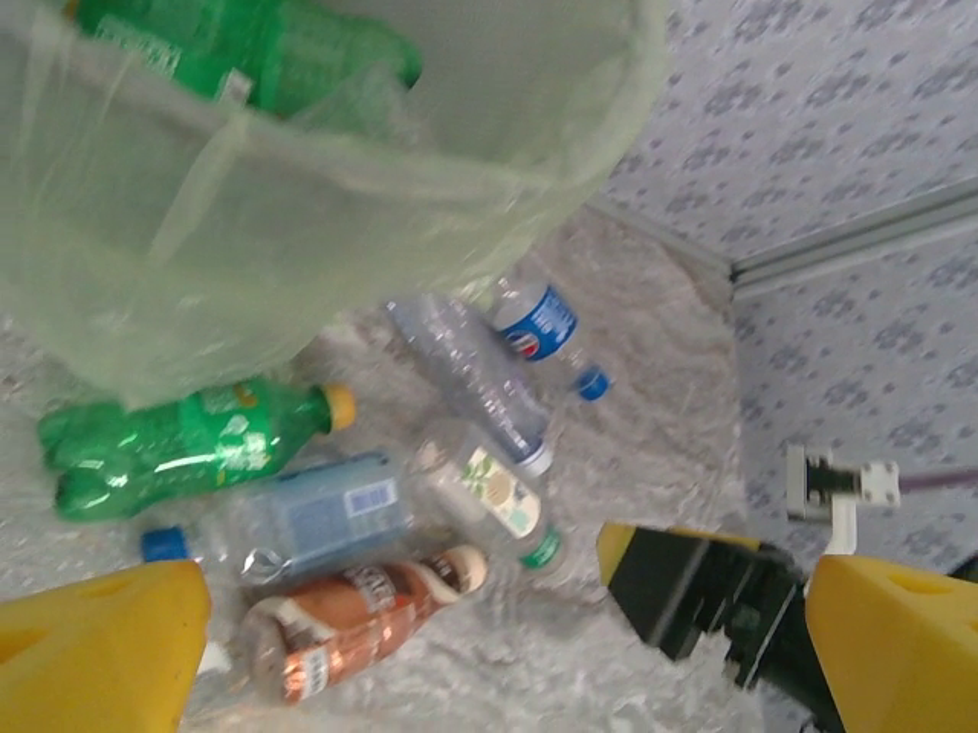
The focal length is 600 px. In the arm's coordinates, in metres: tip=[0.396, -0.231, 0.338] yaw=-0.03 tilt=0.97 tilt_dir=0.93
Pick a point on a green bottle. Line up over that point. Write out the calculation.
Green bottle: at (124, 461)
Where the gripper would land: (138, 560)
Gap right in the image ~ -0.022 m
Gap up in the image ~ 0.046 m
Image right, in the arm's axes = (cos(yaw), sin(yaw)) = (cos(-0.03), sin(-0.03)) = (1.000, -0.030)
Image up, in the arm's axes = (-sin(yaw), cos(yaw)) = (0.030, 1.000)
Move = gap right * image right + gap up * image up = -0.022 * (1.000, -0.030) + 0.046 * (0.030, 1.000) = (-0.021, 0.047) m
Target = tip + move = (0.396, -0.231) + (-0.021, 0.047) = (0.375, -0.184) m
Distance to move = sqrt((-0.021)**2 + 0.047**2) = 0.051 m
Already lined up (within 0.02 m)? 0.051 >= 0.02, so no
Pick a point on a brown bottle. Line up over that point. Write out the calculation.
Brown bottle: at (310, 637)
Where the gripper would land: (138, 560)
Gap right in the image ~ 0.078 m
Gap up in the image ~ -0.039 m
Image right, in the arm's axes = (cos(yaw), sin(yaw)) = (cos(-0.03), sin(-0.03)) = (1.000, -0.030)
Image up, in the arm's axes = (-sin(yaw), cos(yaw)) = (0.030, 1.000)
Move = gap right * image right + gap up * image up = 0.078 * (1.000, -0.030) + (-0.039) * (0.030, 1.000) = (0.077, -0.041) m
Target = tip + move = (0.396, -0.231) + (0.077, -0.041) = (0.473, -0.272) m
Distance to move = sqrt(0.077**2 + (-0.041)**2) = 0.087 m
Already lined up (within 0.02 m)? 0.087 >= 0.02, so no
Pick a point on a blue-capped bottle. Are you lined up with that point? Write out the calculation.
Blue-capped bottle: at (531, 313)
Where the gripper would land: (138, 560)
Gap right in the image ~ 0.237 m
Gap up in the image ~ 0.188 m
Image right, in the arm's axes = (cos(yaw), sin(yaw)) = (cos(-0.03), sin(-0.03)) = (1.000, -0.030)
Image up, in the arm's axes = (-sin(yaw), cos(yaw)) = (0.030, 1.000)
Move = gap right * image right + gap up * image up = 0.237 * (1.000, -0.030) + 0.188 * (0.030, 1.000) = (0.243, 0.181) m
Target = tip + move = (0.396, -0.231) + (0.243, 0.181) = (0.639, -0.050) m
Distance to move = sqrt(0.243**2 + 0.181**2) = 0.303 m
Lined up (within 0.02 m)? 0.303 >= 0.02, so no
